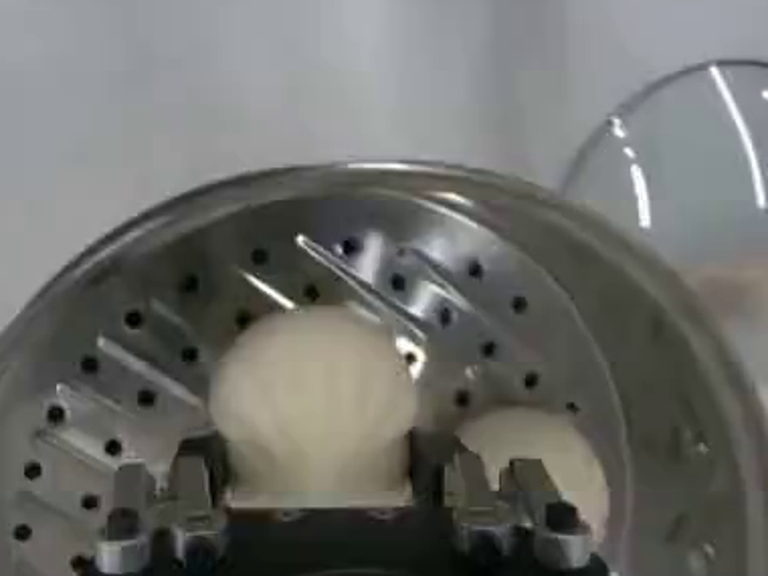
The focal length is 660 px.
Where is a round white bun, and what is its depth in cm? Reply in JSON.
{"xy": [518, 431], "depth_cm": 26.8}
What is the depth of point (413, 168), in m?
0.182
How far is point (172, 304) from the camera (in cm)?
24.7
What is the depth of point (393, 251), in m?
0.261
